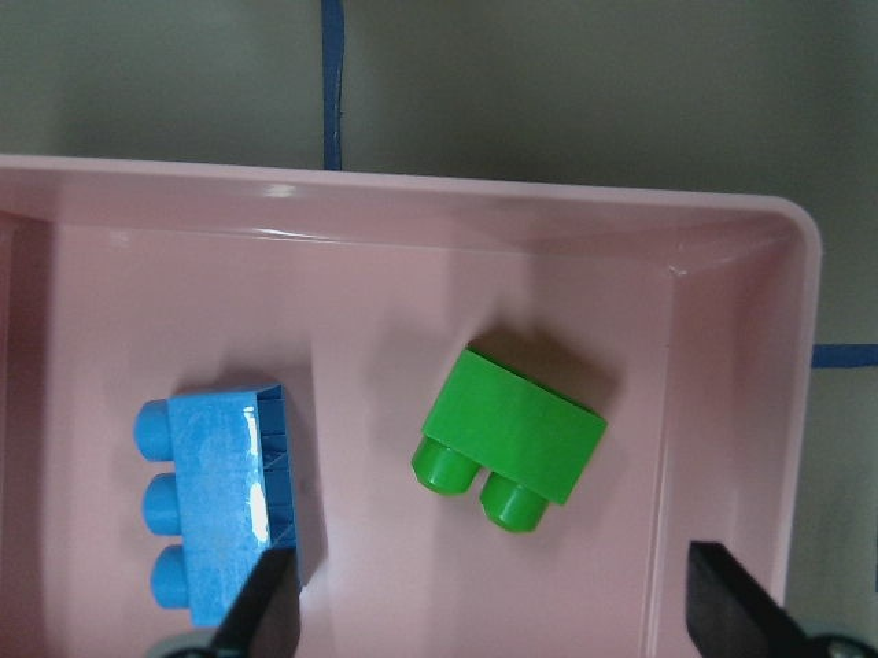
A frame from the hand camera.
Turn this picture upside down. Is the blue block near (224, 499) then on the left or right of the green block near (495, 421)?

right

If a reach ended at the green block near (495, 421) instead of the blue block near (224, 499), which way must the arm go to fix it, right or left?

left

